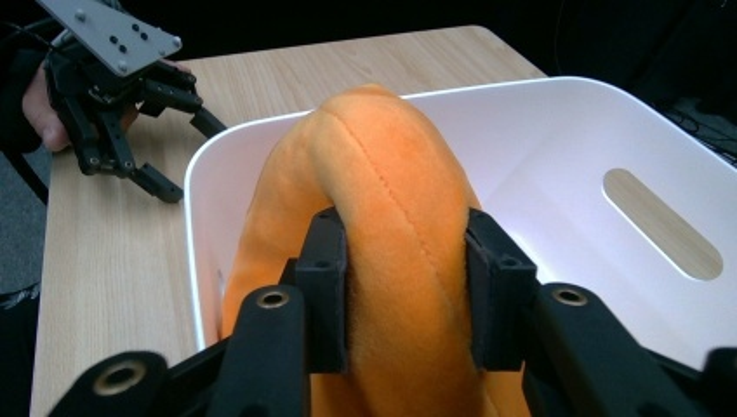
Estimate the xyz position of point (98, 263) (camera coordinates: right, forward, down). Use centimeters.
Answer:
(-20.5, 28.5, 4.2)

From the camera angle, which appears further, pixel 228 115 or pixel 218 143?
pixel 228 115

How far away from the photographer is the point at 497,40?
58.1 cm

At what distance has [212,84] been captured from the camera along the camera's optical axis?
17.31 inches

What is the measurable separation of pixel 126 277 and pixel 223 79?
0.869ft

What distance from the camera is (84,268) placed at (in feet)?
0.922

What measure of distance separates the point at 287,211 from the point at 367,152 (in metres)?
0.032

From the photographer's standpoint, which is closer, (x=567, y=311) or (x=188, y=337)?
(x=567, y=311)

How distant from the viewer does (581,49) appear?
1.343 metres

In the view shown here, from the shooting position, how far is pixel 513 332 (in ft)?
0.241

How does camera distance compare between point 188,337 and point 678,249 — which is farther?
point 678,249

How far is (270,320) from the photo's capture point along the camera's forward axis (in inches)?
2.43

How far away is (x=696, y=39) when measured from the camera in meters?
1.273

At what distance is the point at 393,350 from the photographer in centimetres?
7.8

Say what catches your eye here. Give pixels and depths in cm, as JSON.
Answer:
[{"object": "plush", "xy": [383, 174], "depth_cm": 8.2}, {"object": "bin", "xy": [558, 113], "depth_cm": 25.1}]

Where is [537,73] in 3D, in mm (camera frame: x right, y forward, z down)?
(239, 529, -189)

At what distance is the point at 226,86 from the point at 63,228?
225 millimetres

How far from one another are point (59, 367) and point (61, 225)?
0.122 metres
